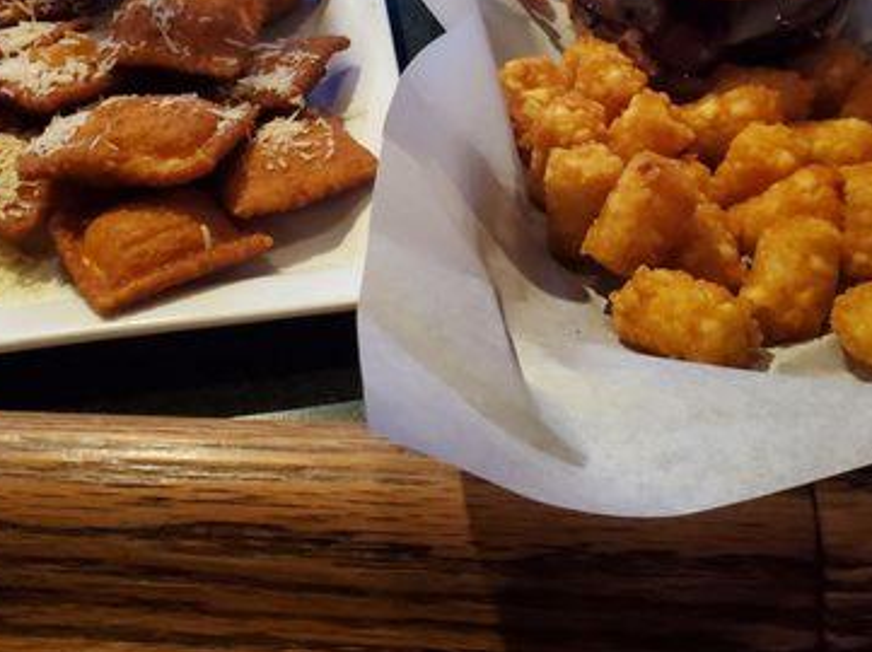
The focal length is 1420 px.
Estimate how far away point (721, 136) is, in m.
0.470
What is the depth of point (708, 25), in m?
0.505
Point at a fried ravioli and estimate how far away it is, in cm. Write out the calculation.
Location: (138, 141)
Endpoints: (20, 158), (252, 124)
Size in the image = sqrt((252 - 20)**2 + (158 - 124)**2) = 234 px
True size ~ 7.4 cm
Depth = focal length * true size / size in the image = 1420 * 7.4 / 234 = 44.9 cm
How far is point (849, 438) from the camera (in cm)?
35.5
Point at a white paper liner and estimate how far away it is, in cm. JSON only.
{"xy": [539, 319], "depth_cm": 42.5}
